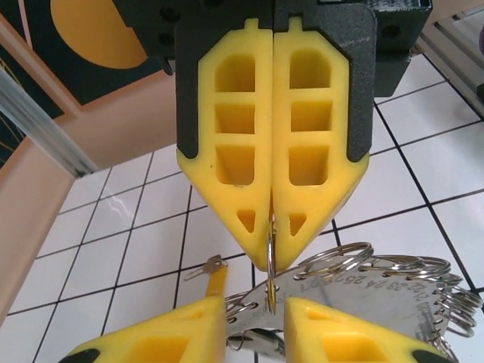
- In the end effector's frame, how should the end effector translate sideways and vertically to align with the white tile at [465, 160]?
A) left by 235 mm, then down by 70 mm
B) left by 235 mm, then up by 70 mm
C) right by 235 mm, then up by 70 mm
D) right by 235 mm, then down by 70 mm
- D
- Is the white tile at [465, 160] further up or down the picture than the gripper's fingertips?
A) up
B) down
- A
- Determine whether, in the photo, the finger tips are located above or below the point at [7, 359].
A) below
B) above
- B
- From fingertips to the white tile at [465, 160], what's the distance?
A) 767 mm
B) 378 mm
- B
